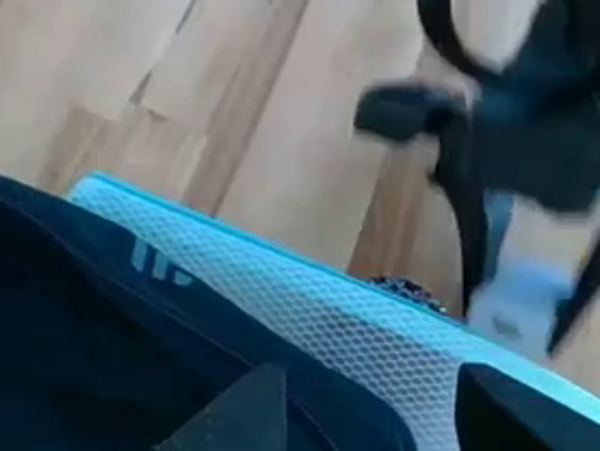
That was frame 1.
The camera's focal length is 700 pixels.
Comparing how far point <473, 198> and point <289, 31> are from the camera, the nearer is point <473, 198>.
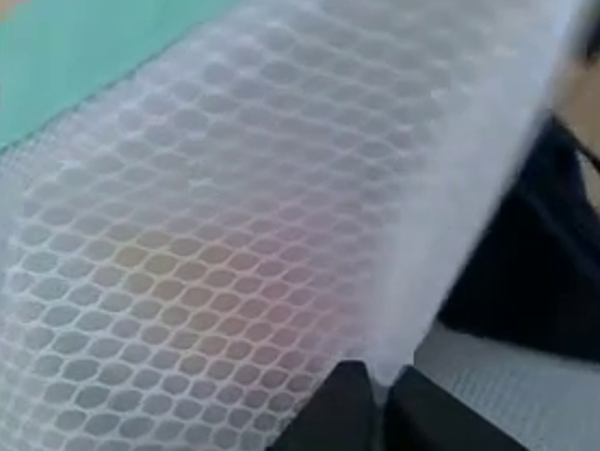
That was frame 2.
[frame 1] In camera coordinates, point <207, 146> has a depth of 14.1 inches.
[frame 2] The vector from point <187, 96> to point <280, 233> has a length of 1.0 inches.
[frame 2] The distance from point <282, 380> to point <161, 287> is 1.0 inches.
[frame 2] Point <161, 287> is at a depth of 4.4 inches.
